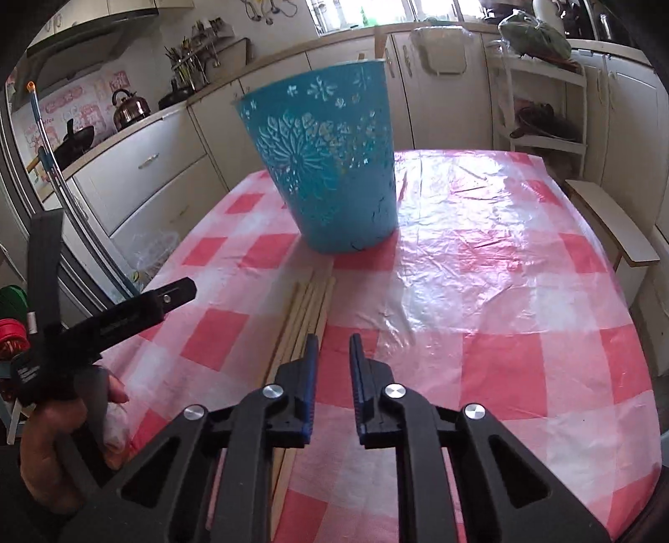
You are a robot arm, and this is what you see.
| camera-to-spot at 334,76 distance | 12.2 centimeters |
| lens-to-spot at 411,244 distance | 22.1 centimeters |
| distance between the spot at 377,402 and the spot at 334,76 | 17.2 centimeters |
